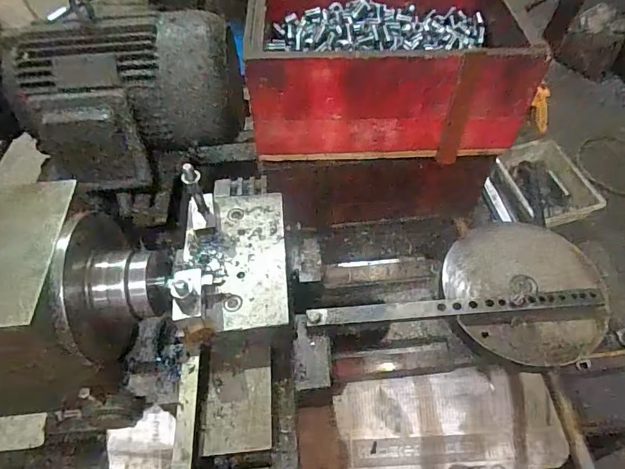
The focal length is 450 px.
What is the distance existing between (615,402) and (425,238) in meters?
0.356

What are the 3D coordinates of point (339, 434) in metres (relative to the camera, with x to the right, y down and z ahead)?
(0.034, 0.251, 0.560)

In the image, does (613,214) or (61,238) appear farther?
(613,214)

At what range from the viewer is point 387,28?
2.041 ft

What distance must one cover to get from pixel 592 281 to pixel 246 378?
1.385 ft

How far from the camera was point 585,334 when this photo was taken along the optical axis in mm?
489

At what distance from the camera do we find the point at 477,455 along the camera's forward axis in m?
0.544

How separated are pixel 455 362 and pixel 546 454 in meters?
0.189

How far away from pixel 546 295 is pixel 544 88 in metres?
0.544

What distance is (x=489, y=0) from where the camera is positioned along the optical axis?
0.652 metres

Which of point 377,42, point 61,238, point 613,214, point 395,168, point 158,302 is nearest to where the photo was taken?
point 61,238

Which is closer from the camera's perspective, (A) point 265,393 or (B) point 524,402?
(A) point 265,393

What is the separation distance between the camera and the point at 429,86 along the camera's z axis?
0.540 meters

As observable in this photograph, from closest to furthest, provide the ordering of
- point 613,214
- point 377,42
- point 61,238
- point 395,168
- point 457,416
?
point 61,238, point 457,416, point 377,42, point 395,168, point 613,214

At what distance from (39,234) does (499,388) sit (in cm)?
53.7

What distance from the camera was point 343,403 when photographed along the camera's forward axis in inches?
22.25

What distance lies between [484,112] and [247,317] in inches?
15.31

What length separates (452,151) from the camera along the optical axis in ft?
2.022

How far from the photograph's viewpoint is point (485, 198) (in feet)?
2.590

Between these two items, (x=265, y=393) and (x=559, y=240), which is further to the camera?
(x=559, y=240)

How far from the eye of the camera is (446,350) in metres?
0.508

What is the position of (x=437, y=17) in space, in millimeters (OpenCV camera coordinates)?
(190, -329, 684)

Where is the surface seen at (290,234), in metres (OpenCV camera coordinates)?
(-0.027, 0.000, 0.585)
